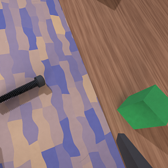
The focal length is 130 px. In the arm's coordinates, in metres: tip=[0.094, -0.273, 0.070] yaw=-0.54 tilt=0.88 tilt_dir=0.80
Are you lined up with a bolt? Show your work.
Bolt: pixel (20, 90)
Where the gripper would land if lowered vertically: (45, 137)
Offset right in the image ≈ -0.029 m
Offset up in the image ≈ 0.041 m
Image right, in the arm's axes = (cos(yaw), sin(yaw)) = (cos(-0.54), sin(-0.54)) = (0.858, -0.514)
Image up, in the arm's axes = (-sin(yaw), cos(yaw)) = (0.514, 0.858)
Move = offset right × image right + offset up × image up = -0.029 × (0.858, -0.514) + 0.041 × (0.514, 0.858) = (-0.004, 0.050) m
New position = tip + move = (0.094, -0.273) + (-0.004, 0.050) = (0.090, -0.223) m
Length of the move = √((-0.004)² + 0.050²) = 0.050 m
Lined up (within 0.02 m)? 0.050 ≥ 0.02, so no
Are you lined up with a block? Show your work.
Block: pixel (147, 108)
Where the gripper would land if lowered vertically: (45, 137)
Offset right in the image ≈ 0.096 m
Offset up in the image ≈ 0.027 m
Image right, in the arm's axes = (cos(yaw), sin(yaw)) = (cos(-0.54), sin(-0.54)) = (0.858, -0.514)
Image up, in the arm's axes = (-sin(yaw), cos(yaw)) = (0.514, 0.858)
Move = offset right × image right + offset up × image up = 0.096 × (0.858, -0.514) + 0.027 × (0.514, 0.858) = (0.096, -0.026) m
New position = tip + move = (0.094, -0.273) + (0.096, -0.026) = (0.190, -0.299) m
Length of the move = √(0.096² + (-0.026)²) = 0.099 m
Lined up (within 0.02 m)? 0.099 ≥ 0.02, so no
